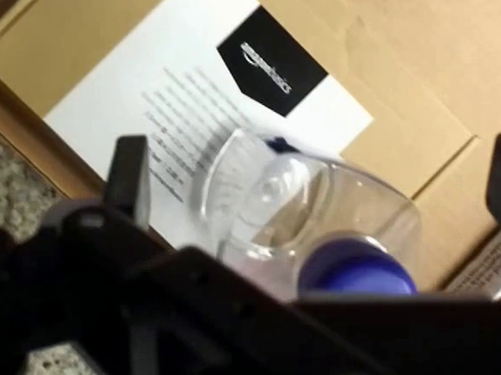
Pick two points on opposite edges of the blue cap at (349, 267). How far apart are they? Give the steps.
Actual size ≈ 2.8 cm
Edge pixels: (303, 267), (403, 267)
Size in the image = 403 − 303 = 100 px
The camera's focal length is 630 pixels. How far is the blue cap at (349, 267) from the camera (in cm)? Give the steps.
Depth = focal length × actual size ÷ size in the image = 630 × 2.8 ÷ 100 = 17.6 cm
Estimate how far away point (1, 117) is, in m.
0.334
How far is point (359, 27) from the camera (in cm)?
34.6
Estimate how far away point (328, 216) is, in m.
0.350
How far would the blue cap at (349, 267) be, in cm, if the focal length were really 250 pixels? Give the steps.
Depth = focal length × actual size ÷ size in the image = 250 × 2.8 ÷ 100 = 7.0 cm
